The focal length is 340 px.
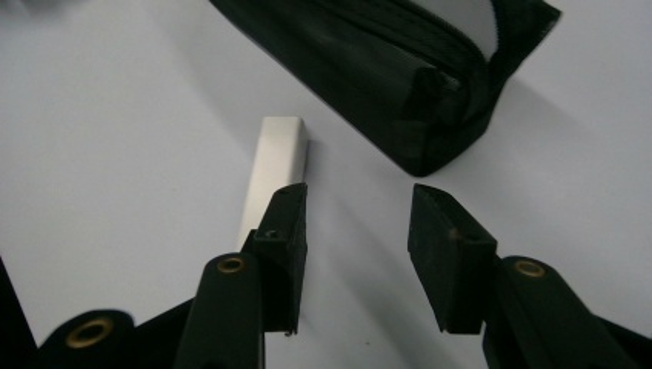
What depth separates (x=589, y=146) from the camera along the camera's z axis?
153mm

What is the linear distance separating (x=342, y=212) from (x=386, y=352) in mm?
61

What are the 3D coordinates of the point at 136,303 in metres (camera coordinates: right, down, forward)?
(-0.087, 0.055, 0.152)

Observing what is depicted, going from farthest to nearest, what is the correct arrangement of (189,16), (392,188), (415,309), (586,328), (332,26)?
1. (189,16)
2. (392,188)
3. (415,309)
4. (332,26)
5. (586,328)

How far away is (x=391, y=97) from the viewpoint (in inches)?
4.73

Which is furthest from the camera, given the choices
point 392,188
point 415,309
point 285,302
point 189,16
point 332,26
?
point 189,16

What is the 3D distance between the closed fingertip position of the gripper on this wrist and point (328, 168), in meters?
0.06

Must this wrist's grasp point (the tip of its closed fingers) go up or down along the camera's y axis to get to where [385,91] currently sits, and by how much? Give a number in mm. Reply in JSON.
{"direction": "up", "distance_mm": 40}

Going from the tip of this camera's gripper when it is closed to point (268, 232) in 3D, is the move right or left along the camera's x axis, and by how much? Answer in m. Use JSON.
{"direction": "left", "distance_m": 0.022}

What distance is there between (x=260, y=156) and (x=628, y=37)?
19.8cm

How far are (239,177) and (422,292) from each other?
0.334 feet

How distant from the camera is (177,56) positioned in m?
0.21

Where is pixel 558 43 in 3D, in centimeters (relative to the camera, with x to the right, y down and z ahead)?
(12.5, -7.5, 17.7)

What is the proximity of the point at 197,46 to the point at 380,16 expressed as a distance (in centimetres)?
14.9

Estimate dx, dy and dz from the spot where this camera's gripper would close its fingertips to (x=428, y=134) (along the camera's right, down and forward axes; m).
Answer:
(0.031, -0.026, 0.016)

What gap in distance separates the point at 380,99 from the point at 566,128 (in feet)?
0.33

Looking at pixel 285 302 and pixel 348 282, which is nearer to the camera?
pixel 285 302

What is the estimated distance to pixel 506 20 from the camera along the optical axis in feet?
0.35

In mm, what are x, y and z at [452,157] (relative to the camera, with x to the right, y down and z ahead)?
(58, -12, 151)

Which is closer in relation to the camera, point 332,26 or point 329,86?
point 332,26

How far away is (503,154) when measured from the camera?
15.7 cm

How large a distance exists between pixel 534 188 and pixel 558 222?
1.7 centimetres

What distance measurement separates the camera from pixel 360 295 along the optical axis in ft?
0.46

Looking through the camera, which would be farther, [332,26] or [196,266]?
[196,266]

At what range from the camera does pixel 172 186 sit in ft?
0.57

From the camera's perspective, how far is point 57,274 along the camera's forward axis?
163 millimetres

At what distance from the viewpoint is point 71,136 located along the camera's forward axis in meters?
0.20
